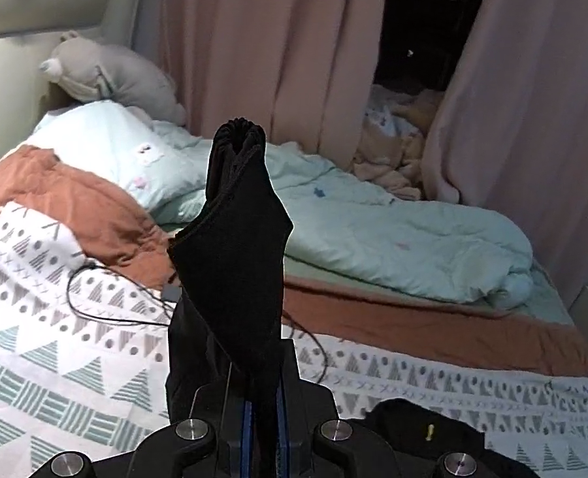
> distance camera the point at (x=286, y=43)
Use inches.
48.6 in
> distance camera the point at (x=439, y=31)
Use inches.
63.2 in
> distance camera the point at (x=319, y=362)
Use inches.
28.1 in
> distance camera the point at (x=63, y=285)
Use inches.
25.9 in
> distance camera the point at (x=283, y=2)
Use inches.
45.8 in
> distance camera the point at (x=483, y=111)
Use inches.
49.4 in
